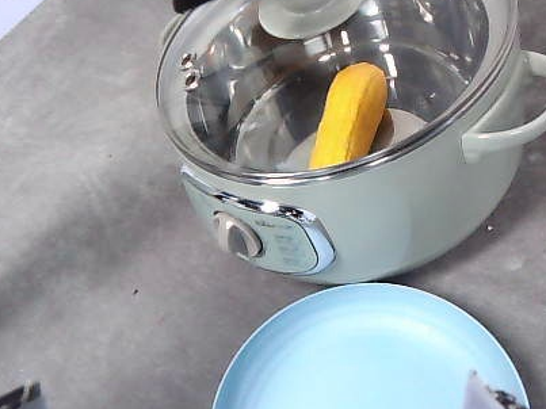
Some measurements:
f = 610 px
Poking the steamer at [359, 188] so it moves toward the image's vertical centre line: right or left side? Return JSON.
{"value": "right"}
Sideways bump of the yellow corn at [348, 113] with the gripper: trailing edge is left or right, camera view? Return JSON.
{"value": "left"}
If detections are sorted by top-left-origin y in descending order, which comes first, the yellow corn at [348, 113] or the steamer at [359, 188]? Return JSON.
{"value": "the steamer"}
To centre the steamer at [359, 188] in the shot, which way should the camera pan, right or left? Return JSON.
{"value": "right"}
